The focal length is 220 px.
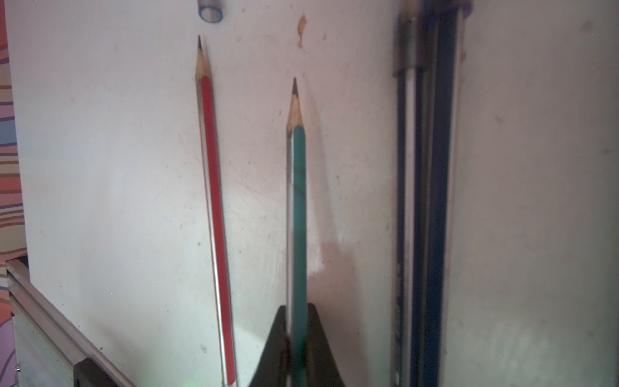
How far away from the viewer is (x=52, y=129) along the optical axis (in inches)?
7.58

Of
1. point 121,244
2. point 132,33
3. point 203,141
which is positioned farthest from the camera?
point 121,244

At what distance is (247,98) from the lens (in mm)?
100

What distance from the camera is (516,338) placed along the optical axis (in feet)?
0.220

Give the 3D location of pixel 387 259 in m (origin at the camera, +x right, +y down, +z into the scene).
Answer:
(0.033, 0.023, 0.081)

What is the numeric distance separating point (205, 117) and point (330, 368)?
110mm

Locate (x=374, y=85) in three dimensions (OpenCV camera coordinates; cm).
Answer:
(2.7, -3.6, 7.7)

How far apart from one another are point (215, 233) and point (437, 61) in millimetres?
115

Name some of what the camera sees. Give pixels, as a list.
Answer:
- green pencil (299, 217)

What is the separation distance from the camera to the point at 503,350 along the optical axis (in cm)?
6.9

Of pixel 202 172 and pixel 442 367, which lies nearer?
pixel 442 367

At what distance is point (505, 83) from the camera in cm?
6.2

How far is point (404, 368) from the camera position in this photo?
79mm

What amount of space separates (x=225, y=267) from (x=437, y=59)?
0.123m

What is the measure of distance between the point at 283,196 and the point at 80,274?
23.1 cm

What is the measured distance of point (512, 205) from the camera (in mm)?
64

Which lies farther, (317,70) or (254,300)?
(254,300)

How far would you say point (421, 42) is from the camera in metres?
0.068
